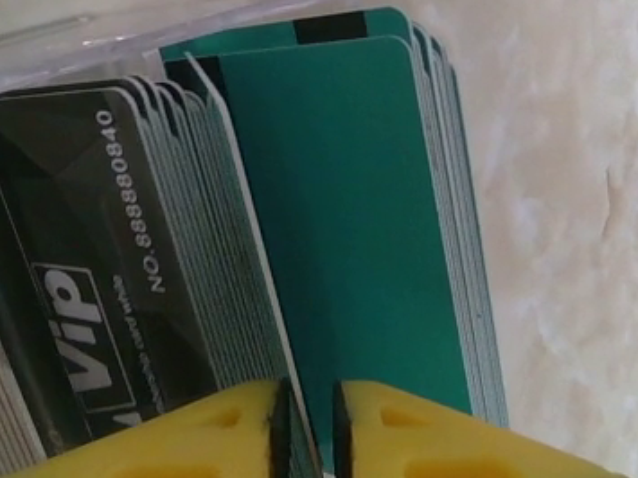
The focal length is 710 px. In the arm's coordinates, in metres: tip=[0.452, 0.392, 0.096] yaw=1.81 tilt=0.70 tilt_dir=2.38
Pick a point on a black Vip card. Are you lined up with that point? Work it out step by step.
Black Vip card: pixel (78, 248)
Going straight down, the gripper lands at: (256, 377)
Offset right in the image ≈ -0.020 m
Offset up in the image ≈ 0.019 m
Image right, in the arm's axes = (cos(yaw), sin(yaw)) = (cos(1.81), sin(1.81)) = (-0.237, 0.972)
Image up, in the arm's axes = (-sin(yaw), cos(yaw)) = (-0.972, -0.237)
Move = offset right · image right + offset up · image up = -0.020 · (-0.237, 0.972) + 0.019 · (-0.972, -0.237) = (-0.014, -0.024) m
Goal = tip + move = (0.452, 0.392) + (-0.014, -0.024) = (0.438, 0.368) m
Length of the move = √((-0.014)² + (-0.024)²) = 0.028 m
Lined up (within 0.02 m)? 0.028 ≥ 0.02, so no
